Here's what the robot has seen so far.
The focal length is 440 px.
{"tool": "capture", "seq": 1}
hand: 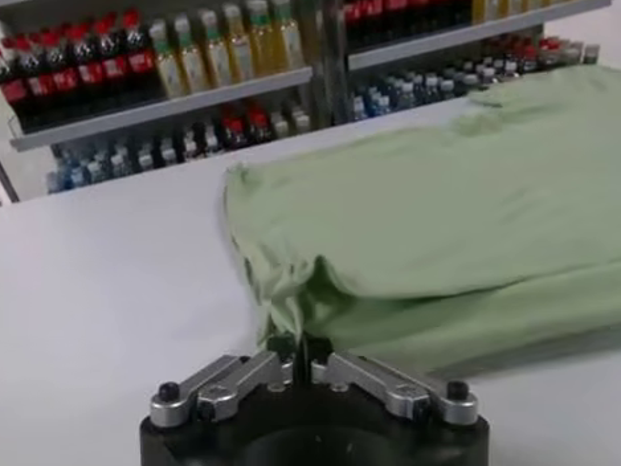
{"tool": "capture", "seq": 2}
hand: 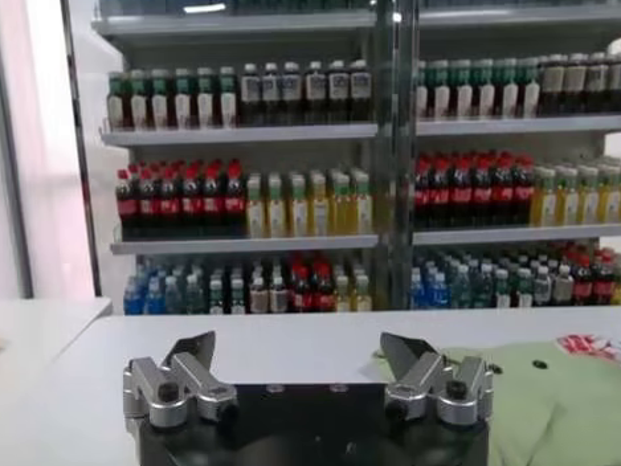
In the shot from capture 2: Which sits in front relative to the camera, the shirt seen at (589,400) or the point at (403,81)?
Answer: The shirt seen at (589,400) is nearer the lens.
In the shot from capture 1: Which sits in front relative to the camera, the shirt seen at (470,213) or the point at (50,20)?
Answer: Pretty sure it's the shirt seen at (470,213).
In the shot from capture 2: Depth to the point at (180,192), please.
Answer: 142.0 cm.
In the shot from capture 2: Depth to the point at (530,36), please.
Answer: 168.0 cm or so.
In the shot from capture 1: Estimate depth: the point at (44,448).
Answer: Roughly 21.6 cm from the viewpoint.
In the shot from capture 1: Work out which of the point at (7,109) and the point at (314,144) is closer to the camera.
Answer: Pretty sure it's the point at (314,144).
